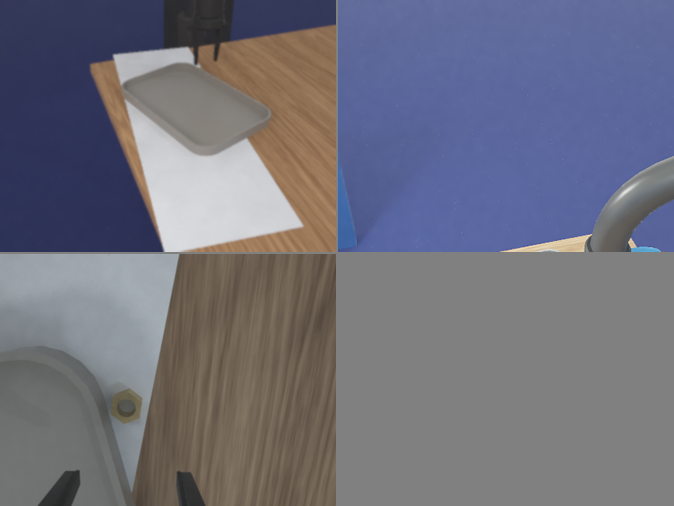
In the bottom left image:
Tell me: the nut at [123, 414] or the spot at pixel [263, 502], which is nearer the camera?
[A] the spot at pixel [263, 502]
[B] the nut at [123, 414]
[B]
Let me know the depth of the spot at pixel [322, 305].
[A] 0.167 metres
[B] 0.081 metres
[A]
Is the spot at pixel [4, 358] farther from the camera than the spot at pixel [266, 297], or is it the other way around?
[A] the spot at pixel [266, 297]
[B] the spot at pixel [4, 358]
[A]
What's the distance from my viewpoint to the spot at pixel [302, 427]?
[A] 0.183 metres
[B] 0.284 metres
[A]
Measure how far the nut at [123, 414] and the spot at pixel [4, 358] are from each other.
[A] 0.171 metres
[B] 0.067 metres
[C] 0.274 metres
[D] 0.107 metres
[B]
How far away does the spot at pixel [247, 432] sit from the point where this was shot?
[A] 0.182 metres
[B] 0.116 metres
[A]
